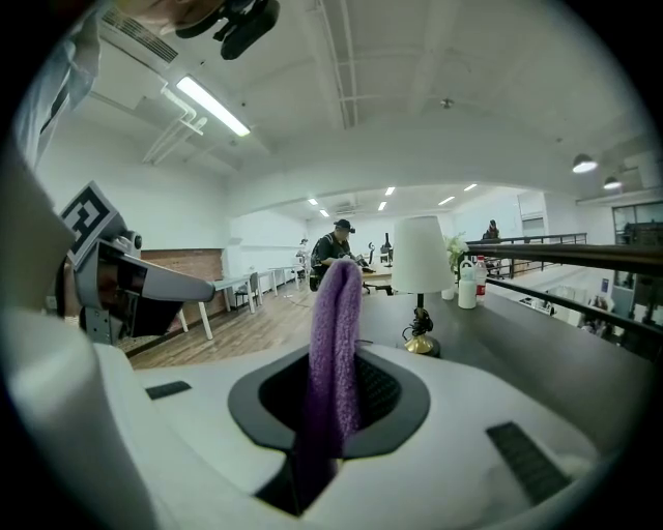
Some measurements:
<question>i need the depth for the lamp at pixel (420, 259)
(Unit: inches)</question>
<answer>12.6 in.</answer>
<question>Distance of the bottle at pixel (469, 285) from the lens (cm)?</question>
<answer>54.9 cm.</answer>
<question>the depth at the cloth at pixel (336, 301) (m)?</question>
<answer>0.097 m.</answer>
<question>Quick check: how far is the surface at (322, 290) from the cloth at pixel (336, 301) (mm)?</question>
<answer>11 mm.</answer>
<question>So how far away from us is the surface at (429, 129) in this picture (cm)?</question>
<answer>206.9 cm.</answer>
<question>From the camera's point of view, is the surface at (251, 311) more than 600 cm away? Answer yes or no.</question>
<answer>No.</answer>
